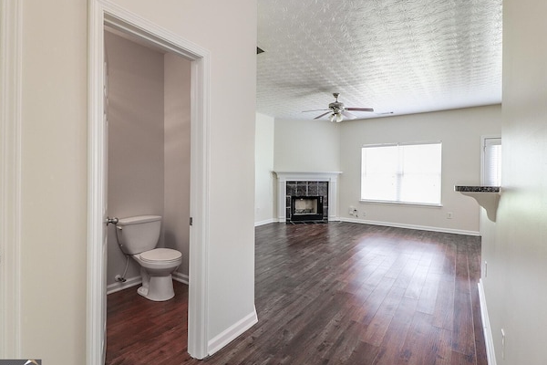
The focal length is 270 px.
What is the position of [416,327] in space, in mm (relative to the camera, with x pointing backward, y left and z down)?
(-2292, -1208, 1223)

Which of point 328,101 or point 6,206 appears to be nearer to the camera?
point 6,206

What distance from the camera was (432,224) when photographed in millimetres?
6313

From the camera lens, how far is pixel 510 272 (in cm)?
136

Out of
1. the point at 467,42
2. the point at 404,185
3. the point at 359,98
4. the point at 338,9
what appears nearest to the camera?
the point at 338,9

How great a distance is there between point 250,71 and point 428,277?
127 inches

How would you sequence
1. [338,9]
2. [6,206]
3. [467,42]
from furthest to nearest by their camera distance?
[467,42]
[338,9]
[6,206]

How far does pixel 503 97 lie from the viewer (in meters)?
1.88

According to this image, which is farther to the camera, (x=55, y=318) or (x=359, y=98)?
(x=359, y=98)

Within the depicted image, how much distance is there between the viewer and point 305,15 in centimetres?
255

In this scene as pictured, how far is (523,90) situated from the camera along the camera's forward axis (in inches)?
45.9

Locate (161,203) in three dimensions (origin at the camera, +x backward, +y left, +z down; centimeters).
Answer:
(-339, 138, 25)

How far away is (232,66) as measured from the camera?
82.9 inches

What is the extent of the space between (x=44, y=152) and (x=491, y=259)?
3143 mm

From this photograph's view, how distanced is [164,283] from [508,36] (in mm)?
3394

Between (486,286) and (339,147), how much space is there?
5.46 m

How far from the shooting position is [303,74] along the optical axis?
4126 millimetres

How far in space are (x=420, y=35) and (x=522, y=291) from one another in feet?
8.93

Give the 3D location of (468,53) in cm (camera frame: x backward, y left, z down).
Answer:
(-324, -232, -154)

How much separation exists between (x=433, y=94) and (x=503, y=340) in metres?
4.58

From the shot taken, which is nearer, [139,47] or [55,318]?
[55,318]

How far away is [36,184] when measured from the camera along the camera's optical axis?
1.14 metres

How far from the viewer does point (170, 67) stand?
3.32 metres
